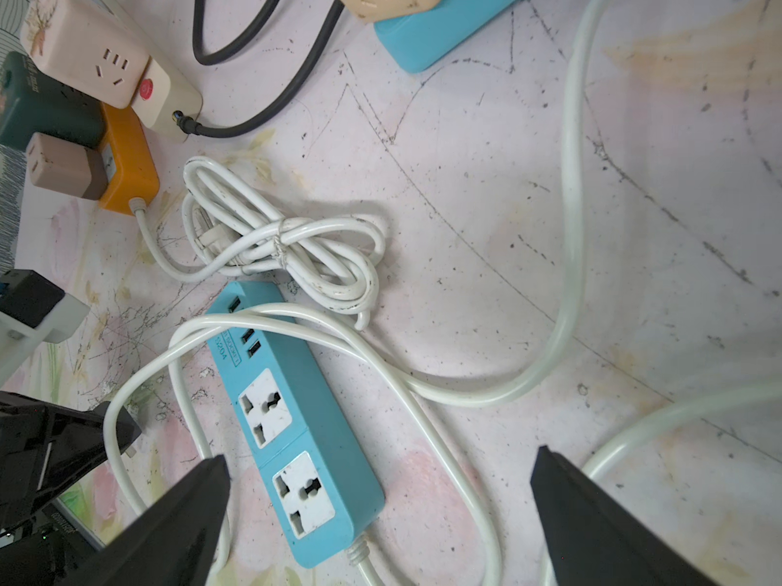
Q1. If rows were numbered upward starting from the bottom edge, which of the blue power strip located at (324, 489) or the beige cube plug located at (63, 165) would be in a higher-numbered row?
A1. The beige cube plug

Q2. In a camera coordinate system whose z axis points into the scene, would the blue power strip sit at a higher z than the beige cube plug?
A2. No

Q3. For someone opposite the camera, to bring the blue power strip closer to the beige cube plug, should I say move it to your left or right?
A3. Right

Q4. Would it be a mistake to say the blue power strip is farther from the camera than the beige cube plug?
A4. Yes

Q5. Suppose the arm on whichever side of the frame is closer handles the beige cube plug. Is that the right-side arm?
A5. No

